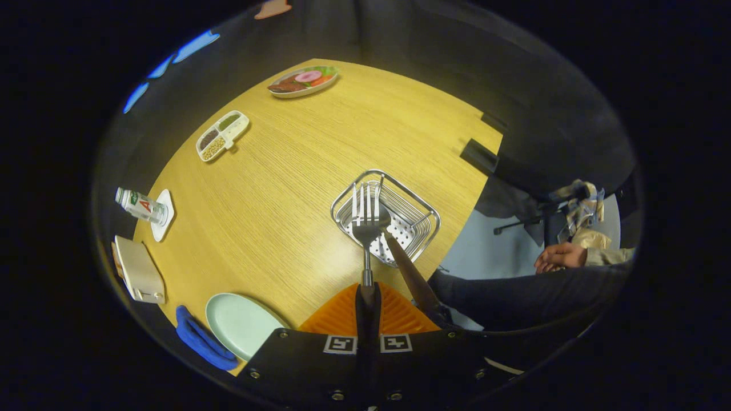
Between pixel (249, 265) and pixel (354, 177), how far is it in centimetres? Number only. Answer: 23.2
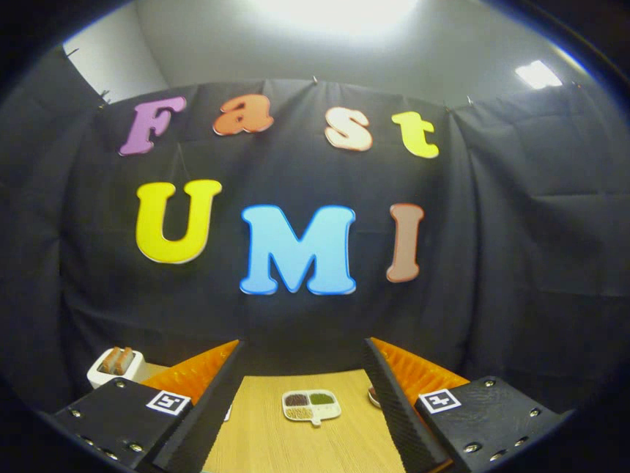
Between pixel (489, 304) and pixel (258, 411), how far is it in centimetres? Number only. Answer: 87.1
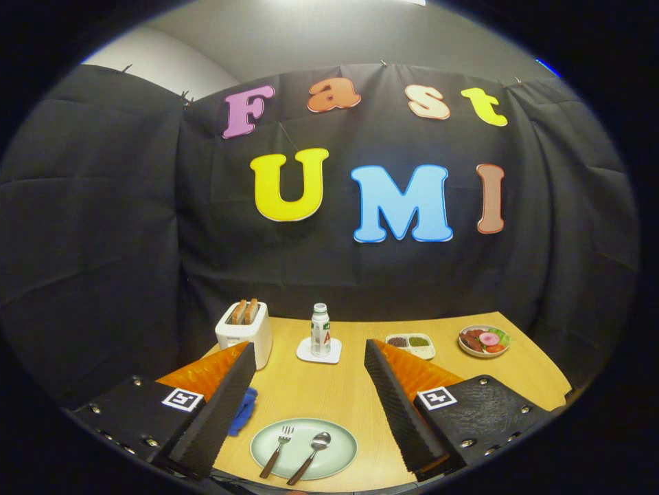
Between pixel (209, 407) and pixel (414, 289), how far is it in centimetres? Number only. Answer: 83.8
